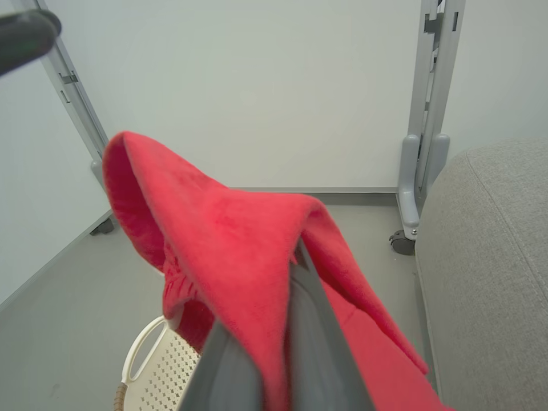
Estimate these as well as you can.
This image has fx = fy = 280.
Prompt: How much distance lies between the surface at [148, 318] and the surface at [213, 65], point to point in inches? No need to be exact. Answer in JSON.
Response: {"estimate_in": 26}

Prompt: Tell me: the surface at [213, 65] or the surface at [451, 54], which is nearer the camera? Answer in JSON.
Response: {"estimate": "surface at [451, 54]"}

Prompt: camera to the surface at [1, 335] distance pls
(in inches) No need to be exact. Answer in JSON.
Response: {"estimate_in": 26}

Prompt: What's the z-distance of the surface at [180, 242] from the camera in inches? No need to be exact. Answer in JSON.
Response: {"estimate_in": 3}

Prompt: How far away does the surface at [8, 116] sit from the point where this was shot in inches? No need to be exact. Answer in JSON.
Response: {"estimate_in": 25}

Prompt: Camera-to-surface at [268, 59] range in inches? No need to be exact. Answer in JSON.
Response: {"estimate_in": 27}

